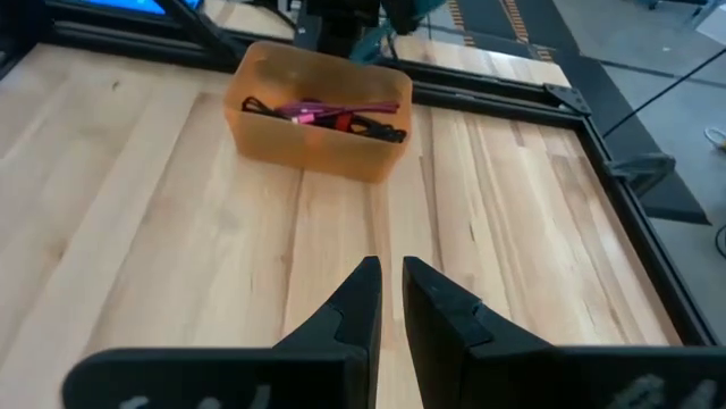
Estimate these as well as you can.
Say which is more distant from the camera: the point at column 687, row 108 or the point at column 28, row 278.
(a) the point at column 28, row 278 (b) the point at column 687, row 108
b
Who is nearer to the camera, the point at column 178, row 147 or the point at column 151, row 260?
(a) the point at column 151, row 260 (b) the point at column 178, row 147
a
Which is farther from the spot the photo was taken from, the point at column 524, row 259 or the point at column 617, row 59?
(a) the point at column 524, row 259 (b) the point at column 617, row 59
b
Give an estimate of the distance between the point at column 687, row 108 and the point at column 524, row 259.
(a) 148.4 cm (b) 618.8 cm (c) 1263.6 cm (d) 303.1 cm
d
